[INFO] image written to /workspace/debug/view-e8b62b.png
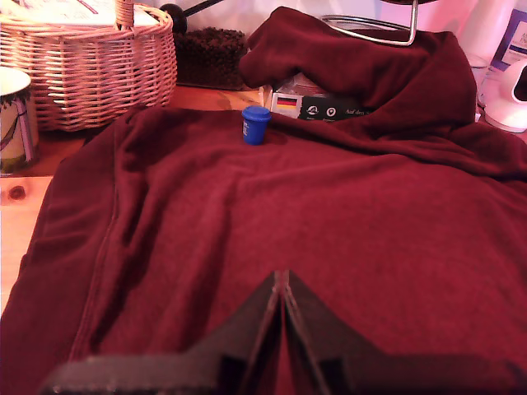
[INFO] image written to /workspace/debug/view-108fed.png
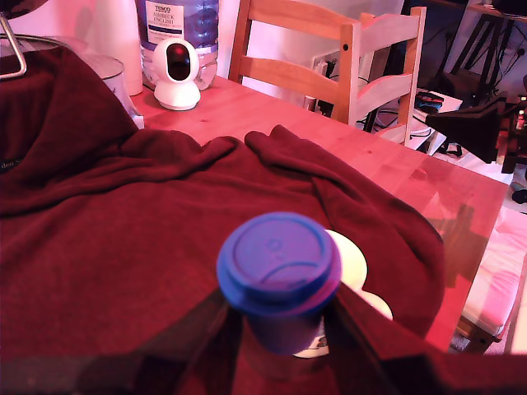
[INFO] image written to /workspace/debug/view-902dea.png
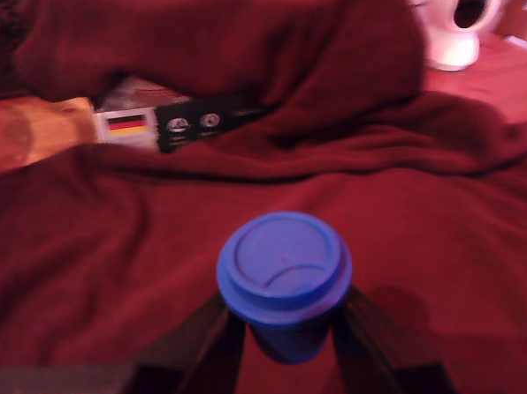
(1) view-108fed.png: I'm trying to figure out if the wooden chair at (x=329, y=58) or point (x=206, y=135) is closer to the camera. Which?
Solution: point (x=206, y=135)
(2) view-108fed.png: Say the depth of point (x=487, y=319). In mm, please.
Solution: 699 mm
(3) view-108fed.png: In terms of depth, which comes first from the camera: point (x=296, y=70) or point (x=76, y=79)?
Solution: point (x=76, y=79)
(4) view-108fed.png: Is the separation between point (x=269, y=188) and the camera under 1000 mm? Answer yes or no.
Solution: yes
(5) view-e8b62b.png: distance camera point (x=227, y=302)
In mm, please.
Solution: 267 mm
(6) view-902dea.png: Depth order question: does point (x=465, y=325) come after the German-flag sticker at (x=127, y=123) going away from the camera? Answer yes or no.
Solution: no
